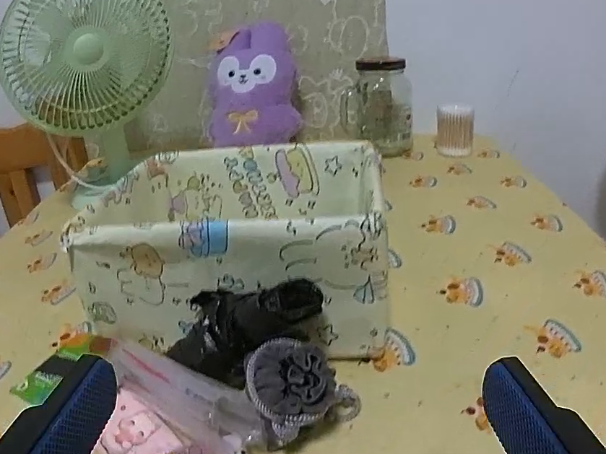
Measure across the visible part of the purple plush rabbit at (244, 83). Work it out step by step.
Actual size ≈ 12.3 cm
Opposite edges: (211, 86), (294, 81)
Size in pixels = sqrt((294 - 211)^2 + (86 - 81)^2) = 83 px
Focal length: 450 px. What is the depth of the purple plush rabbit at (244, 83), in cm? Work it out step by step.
Depth = focal length * actual size / size in pixels = 450 * 12.3 / 83 = 66.7 cm
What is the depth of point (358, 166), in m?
0.358
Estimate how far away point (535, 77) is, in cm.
66.0
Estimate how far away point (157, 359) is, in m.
0.214
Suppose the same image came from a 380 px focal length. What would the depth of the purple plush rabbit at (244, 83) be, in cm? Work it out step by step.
Depth = focal length * actual size / size in pixels = 380 * 12.3 / 83 = 56.3 cm
